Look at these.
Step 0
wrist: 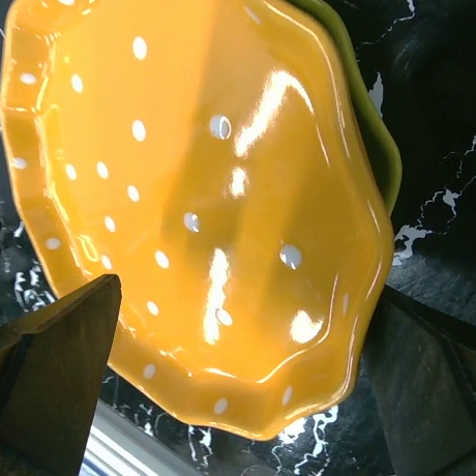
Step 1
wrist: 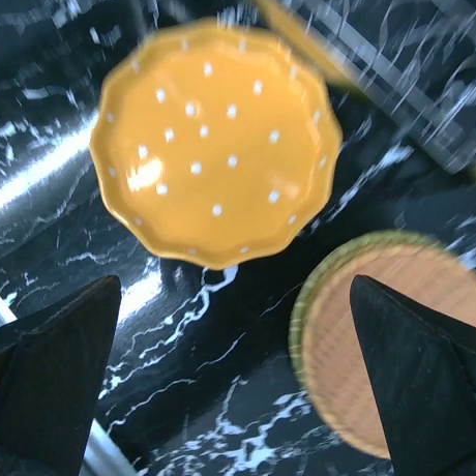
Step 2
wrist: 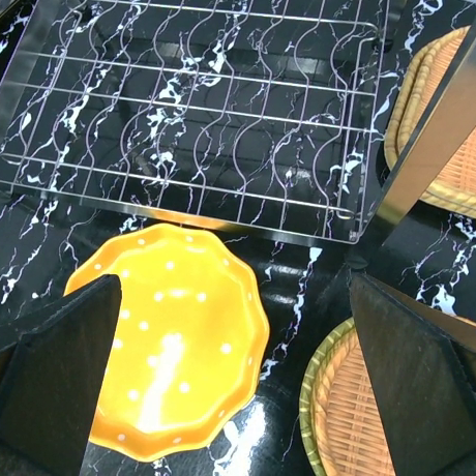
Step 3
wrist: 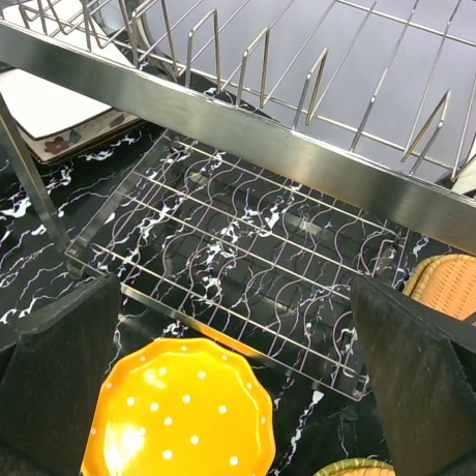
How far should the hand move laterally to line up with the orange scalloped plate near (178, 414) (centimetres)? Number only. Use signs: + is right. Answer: -6.3
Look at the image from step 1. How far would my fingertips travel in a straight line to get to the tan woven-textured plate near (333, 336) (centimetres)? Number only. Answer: 22.1
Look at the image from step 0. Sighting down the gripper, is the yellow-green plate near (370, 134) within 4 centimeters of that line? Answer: No
